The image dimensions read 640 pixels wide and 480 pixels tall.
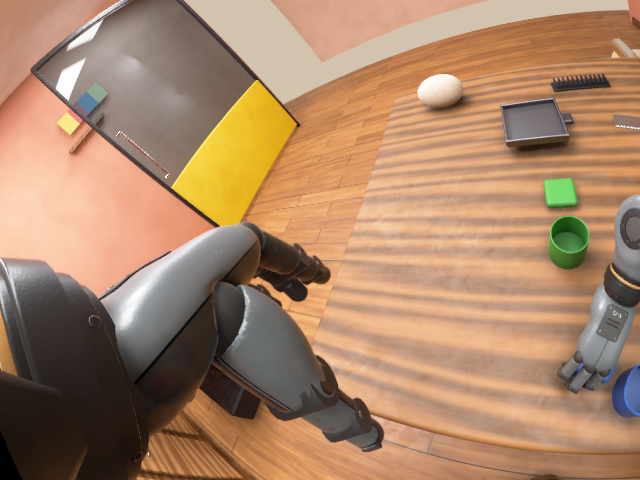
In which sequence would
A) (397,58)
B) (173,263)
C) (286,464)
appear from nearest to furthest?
(173,263), (286,464), (397,58)

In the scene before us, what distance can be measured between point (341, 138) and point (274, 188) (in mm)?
866

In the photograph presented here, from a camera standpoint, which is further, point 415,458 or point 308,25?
point 308,25

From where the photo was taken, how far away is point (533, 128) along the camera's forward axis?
525mm

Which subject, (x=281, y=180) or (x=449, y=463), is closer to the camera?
(x=449, y=463)

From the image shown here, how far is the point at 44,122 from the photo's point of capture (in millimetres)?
1760

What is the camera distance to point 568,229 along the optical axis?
0.392 m

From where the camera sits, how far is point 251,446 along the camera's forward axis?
1.372 m

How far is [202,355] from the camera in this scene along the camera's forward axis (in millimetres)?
65

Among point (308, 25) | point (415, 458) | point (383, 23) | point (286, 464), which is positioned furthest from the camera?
point (308, 25)

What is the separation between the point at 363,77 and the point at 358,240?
3437 mm

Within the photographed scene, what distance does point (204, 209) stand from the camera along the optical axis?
258.2cm

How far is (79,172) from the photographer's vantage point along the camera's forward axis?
2.127 meters

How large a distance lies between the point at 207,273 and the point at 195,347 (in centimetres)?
2.6

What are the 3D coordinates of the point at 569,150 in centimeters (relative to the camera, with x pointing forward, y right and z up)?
(46.5, 57.8, 20.7)

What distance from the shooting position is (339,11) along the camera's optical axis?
3.996 m

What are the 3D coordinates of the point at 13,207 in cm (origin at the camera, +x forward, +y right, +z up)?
(158.3, -289.5, 30.7)

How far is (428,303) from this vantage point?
0.523m

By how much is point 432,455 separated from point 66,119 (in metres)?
3.822

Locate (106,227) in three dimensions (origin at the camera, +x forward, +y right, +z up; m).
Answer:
(2.373, -2.182, 0.128)

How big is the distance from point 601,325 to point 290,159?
10.381ft

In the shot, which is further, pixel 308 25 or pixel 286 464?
pixel 308 25

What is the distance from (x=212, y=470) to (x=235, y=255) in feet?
5.300
